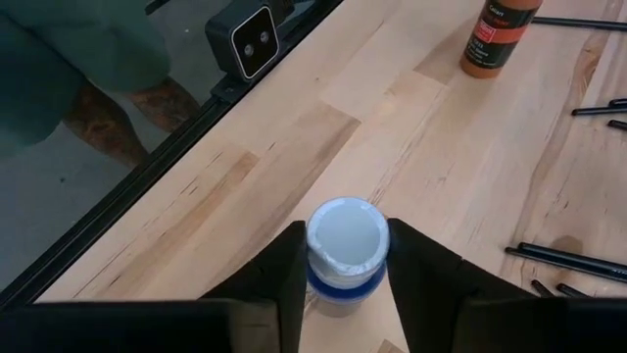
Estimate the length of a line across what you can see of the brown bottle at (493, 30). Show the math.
Physical size ≈ 3.3 cm
Edges: (478, 21), (517, 44)
Apparent size = √((517 − 478)² + (44 − 21)²) = 45 px
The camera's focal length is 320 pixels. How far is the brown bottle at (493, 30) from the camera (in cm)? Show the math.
Depth = focal length × physical size / apparent size = 320 × 3.3 / 45 = 23.5 cm
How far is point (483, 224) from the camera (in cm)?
20.7
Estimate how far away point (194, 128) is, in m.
0.23
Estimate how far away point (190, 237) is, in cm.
20.0
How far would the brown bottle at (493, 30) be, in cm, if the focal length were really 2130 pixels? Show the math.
Depth = focal length × physical size / apparent size = 2130 × 3.3 / 45 = 156.2 cm
